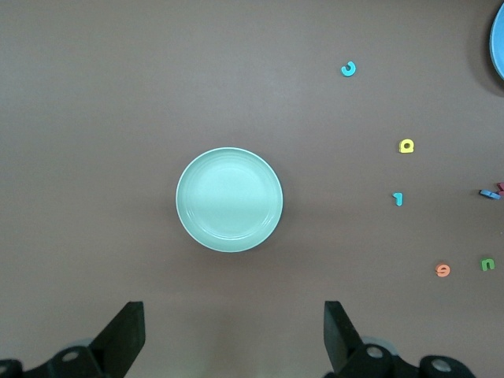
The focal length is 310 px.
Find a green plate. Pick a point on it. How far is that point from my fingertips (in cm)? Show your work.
Where the fingertips would meet: at (235, 307), depth: about 16.4 cm
Green plate: at (229, 199), depth: about 58.4 cm
Ahead = object depth - fingertip depth = 58.4 - 16.4 = 42.0 cm
Right of the fingertips: about -3.7 cm
Down from the fingertips: about -4.9 cm
Total distance = sqrt(ahead^2 + right^2 + down^2) = sqrt(42.0^2 + (-3.7)^2 + (-4.9)^2) = 42.4 cm
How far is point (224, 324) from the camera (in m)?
0.634
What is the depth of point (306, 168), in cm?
57.6
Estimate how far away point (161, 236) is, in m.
0.602
